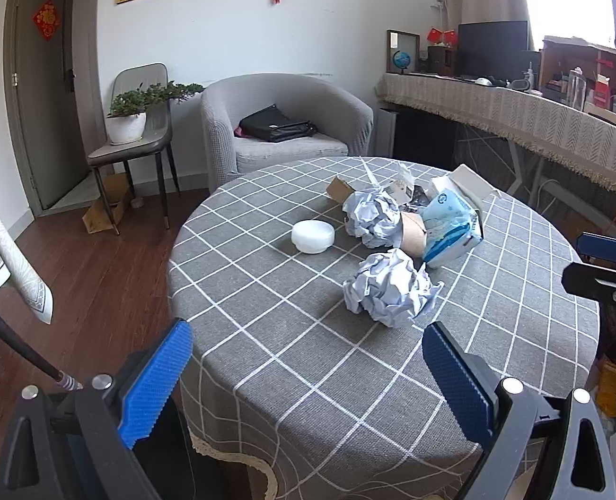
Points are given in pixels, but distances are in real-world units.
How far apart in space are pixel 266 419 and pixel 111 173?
6.389ft

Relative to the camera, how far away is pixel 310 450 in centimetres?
12.5

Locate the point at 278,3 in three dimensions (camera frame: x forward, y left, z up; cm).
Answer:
(118.8, 15.9, 138.2)

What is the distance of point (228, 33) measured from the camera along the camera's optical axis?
4.062 ft

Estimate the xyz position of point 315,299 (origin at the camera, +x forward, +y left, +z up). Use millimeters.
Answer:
(212, -6, -37)

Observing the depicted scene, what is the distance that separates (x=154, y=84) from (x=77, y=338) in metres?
1.292

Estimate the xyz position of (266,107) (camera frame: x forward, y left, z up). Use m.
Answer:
(1.422, 0.222, 0.763)

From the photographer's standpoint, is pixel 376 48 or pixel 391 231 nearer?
pixel 391 231

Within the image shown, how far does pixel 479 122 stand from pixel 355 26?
101.8cm

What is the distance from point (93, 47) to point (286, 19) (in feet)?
3.862

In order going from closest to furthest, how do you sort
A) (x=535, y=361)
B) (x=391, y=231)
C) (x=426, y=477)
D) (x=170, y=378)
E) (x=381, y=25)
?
(x=170, y=378) → (x=426, y=477) → (x=535, y=361) → (x=391, y=231) → (x=381, y=25)

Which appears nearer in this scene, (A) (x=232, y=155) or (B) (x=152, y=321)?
(B) (x=152, y=321)

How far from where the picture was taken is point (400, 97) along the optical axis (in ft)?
4.663

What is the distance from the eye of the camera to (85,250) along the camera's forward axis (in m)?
1.153

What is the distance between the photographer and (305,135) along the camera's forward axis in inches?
50.80

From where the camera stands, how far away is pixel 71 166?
188.4cm

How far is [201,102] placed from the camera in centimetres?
103.5

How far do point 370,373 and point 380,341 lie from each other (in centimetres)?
2.6

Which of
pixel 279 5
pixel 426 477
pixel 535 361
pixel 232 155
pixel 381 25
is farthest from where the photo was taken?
pixel 381 25

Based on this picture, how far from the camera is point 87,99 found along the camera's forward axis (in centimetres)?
182.5

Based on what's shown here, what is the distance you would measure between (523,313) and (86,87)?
3.102m

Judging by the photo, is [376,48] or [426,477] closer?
[426,477]

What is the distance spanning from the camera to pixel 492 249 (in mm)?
264
